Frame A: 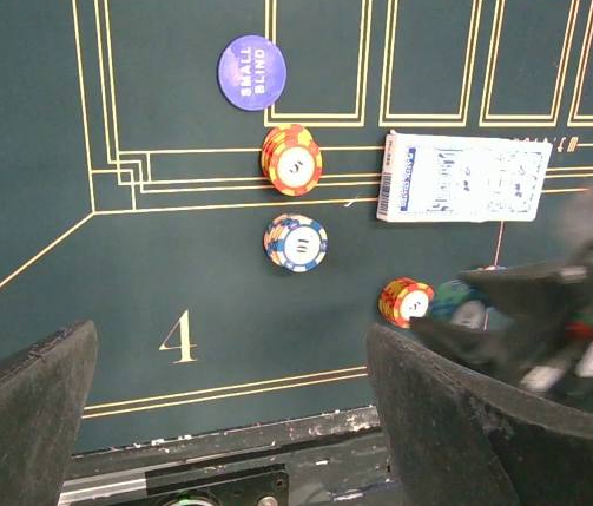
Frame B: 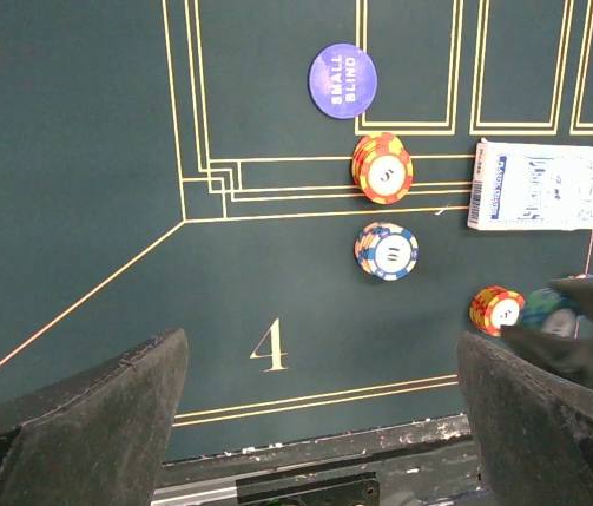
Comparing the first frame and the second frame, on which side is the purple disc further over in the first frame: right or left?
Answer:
left
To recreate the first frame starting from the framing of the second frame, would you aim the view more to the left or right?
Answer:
right
